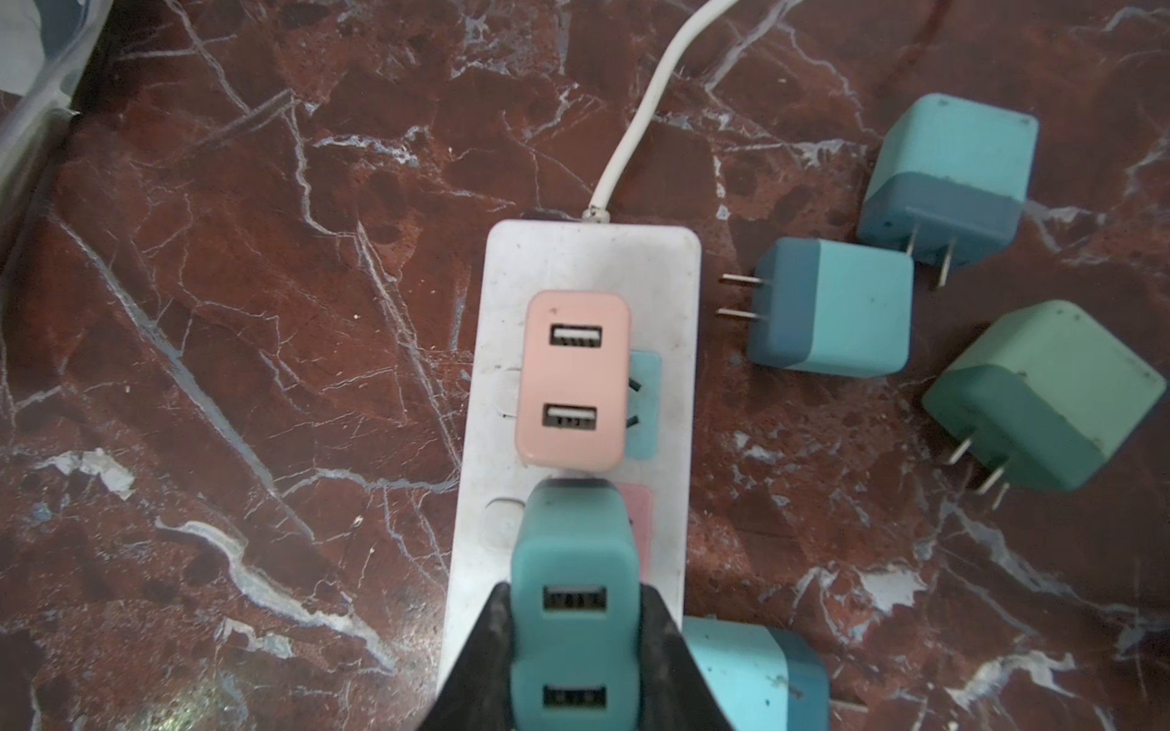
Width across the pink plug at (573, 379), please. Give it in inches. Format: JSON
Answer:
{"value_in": 1}
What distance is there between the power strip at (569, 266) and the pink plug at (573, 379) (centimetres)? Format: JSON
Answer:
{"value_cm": 6}
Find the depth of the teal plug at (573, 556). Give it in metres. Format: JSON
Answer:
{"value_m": 0.08}
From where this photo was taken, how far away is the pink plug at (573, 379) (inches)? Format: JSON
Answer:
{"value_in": 4}
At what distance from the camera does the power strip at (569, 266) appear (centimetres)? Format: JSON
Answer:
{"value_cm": 15}
